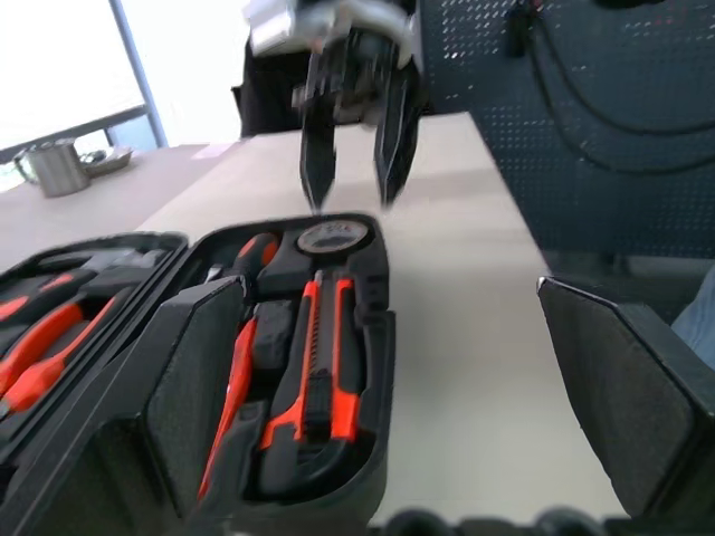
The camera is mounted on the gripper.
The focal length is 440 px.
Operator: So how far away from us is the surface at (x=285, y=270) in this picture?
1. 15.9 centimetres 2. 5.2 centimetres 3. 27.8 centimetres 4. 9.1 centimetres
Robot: 3.
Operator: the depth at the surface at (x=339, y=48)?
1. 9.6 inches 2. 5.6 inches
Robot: 1.
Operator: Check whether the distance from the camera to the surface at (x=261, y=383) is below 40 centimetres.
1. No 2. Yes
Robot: 2.
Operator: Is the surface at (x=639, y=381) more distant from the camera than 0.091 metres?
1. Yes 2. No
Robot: 2.
